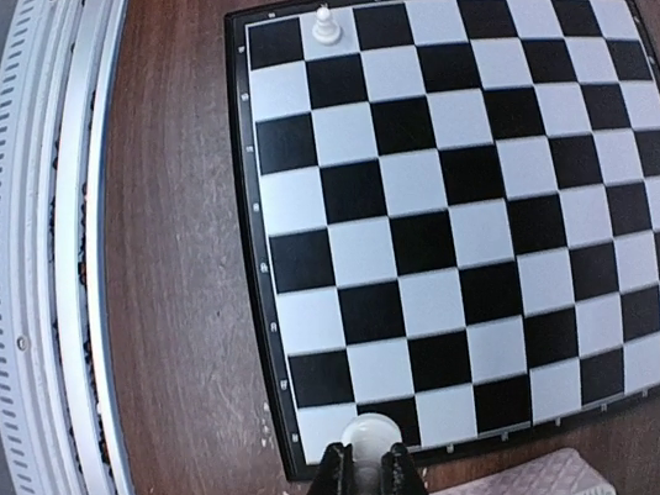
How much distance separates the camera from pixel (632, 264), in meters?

0.197

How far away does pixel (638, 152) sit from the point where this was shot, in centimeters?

19.8

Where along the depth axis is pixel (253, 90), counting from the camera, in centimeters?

22.0

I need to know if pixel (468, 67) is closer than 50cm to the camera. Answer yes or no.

yes

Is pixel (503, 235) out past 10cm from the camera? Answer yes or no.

yes

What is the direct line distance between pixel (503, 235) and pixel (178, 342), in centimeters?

19.5

